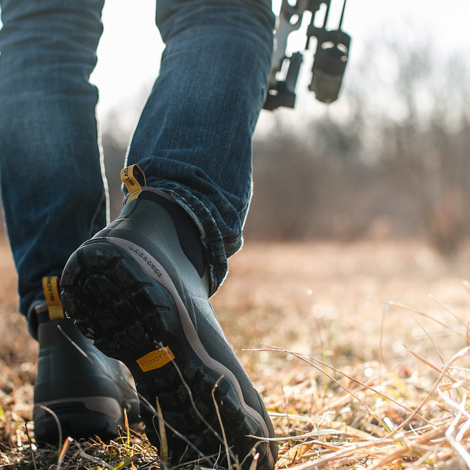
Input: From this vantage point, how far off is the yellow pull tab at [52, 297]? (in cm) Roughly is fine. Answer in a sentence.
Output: The range from the camera to the yellow pull tab at [52, 297] is 88 cm.
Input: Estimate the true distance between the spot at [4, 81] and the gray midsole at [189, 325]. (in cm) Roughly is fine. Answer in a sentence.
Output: Between the spot at [4, 81] and the gray midsole at [189, 325], the distance is 40 cm.
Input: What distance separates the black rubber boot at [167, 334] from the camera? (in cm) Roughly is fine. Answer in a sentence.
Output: Seen from the camera, the black rubber boot at [167, 334] lies at a depth of 70 cm.
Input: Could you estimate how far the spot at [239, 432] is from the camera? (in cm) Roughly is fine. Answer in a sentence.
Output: The spot at [239, 432] is at a depth of 72 cm.
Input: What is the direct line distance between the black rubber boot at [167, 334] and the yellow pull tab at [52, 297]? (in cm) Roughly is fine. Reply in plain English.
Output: Straight-line distance, the black rubber boot at [167, 334] to the yellow pull tab at [52, 297]: 21 cm.
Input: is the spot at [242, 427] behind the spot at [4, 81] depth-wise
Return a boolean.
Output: False
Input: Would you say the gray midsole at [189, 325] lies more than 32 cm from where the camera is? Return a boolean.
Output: True
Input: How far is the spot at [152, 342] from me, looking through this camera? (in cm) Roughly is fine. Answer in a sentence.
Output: The depth of the spot at [152, 342] is 71 cm.
